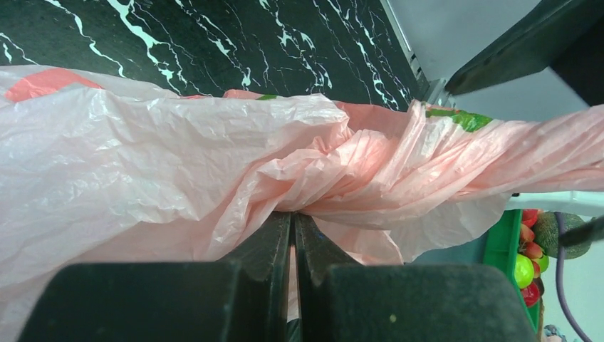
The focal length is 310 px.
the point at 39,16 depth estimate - 20.9 cm.
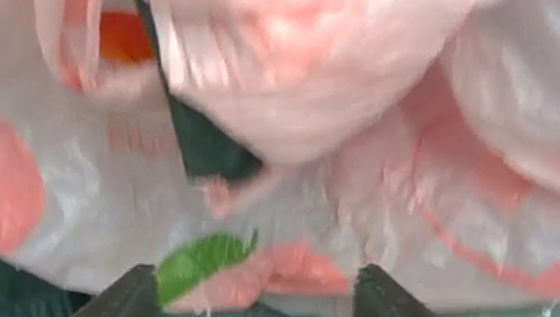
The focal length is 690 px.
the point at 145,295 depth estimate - 12.7 cm.
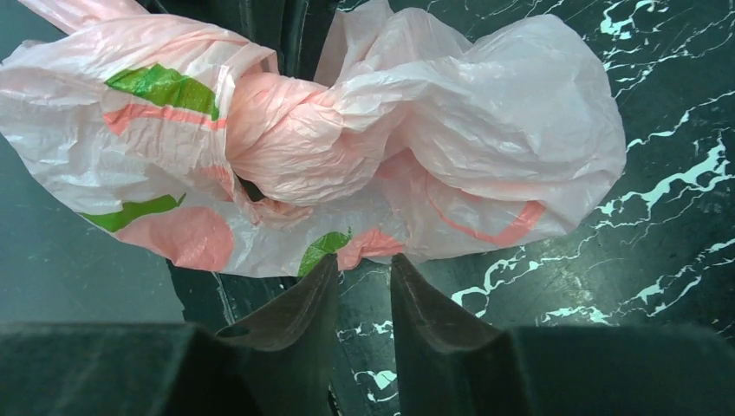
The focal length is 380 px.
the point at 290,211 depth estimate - 15.9 cm.
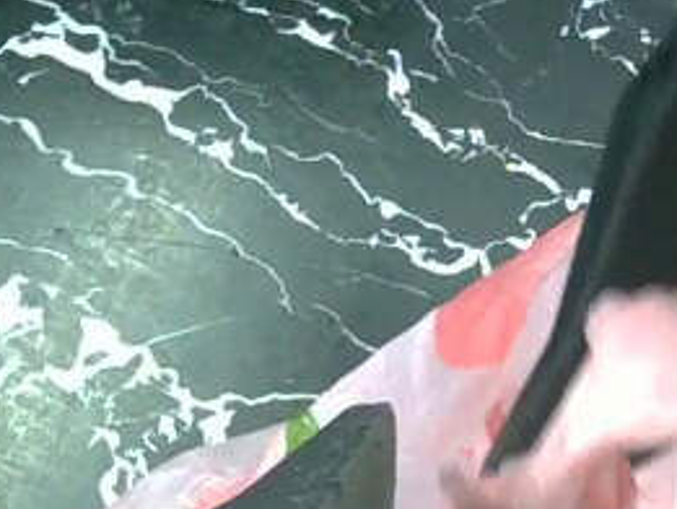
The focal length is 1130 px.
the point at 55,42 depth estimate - 45.2 cm.
